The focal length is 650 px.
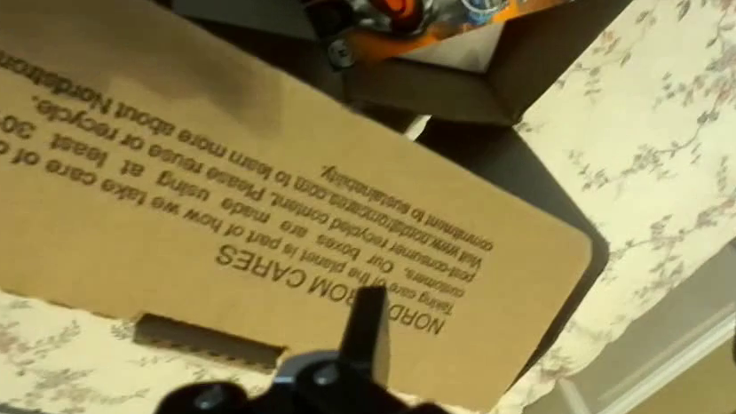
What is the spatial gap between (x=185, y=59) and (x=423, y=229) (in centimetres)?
10.2

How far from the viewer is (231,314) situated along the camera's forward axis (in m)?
0.240

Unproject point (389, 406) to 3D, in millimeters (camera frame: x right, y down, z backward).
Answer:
(3, 31, -102)

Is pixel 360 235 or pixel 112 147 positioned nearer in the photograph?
pixel 112 147

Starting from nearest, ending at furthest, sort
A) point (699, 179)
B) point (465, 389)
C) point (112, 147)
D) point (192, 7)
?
point (112, 147), point (465, 389), point (192, 7), point (699, 179)

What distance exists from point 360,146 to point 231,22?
185 millimetres

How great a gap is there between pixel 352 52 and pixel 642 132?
0.267 metres

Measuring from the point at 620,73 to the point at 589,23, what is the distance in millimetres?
139

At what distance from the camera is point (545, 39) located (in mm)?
377

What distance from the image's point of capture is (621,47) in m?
0.453

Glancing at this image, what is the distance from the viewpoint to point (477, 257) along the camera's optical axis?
0.854 feet

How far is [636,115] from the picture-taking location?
0.494 metres

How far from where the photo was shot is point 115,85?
0.630ft

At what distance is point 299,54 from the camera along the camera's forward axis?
15.55 inches

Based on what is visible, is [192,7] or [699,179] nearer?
[192,7]

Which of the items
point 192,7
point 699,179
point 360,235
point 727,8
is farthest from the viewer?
point 699,179

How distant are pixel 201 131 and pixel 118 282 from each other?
0.191 feet

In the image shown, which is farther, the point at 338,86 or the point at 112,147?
the point at 338,86

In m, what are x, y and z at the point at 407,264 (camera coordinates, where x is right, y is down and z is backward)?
(0.015, 0.022, -0.252)

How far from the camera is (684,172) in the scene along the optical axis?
21.35 inches

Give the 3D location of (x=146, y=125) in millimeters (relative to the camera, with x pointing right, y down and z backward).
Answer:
(-64, -24, -200)

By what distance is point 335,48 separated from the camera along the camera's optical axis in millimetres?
369

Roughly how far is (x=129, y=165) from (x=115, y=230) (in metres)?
0.022
